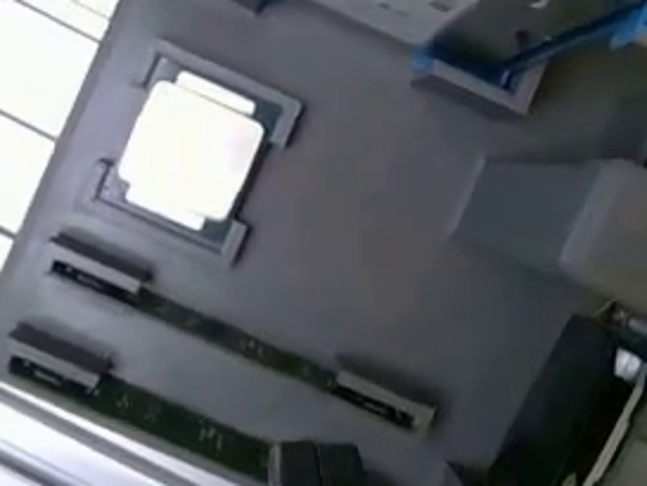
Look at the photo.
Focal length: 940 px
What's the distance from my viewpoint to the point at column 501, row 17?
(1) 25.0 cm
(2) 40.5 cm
1
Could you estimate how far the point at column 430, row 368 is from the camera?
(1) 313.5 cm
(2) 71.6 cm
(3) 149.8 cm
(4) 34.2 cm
4
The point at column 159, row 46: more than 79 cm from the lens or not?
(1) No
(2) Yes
1
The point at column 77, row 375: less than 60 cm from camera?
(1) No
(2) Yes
2
